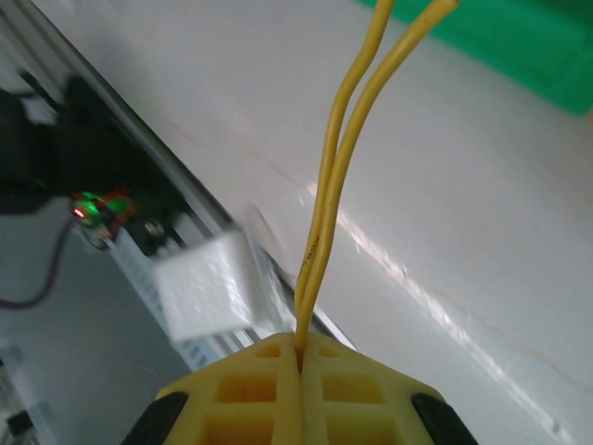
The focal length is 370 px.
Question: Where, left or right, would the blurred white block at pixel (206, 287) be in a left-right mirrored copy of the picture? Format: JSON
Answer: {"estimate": "right"}

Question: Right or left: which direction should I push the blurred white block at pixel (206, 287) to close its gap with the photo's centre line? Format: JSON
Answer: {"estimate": "right"}

